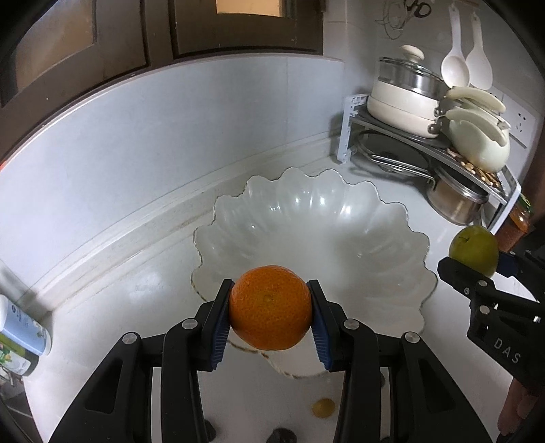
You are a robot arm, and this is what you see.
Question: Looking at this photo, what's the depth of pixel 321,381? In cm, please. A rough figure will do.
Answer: ~17 cm

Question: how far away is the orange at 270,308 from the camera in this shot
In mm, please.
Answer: ~87 mm

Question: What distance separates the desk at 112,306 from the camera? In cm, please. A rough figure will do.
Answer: ~23 cm

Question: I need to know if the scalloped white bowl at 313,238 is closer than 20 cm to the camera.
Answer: nope

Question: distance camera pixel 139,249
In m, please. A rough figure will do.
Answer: ~0.30 m

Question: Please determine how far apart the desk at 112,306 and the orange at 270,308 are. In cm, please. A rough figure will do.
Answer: ~28 cm

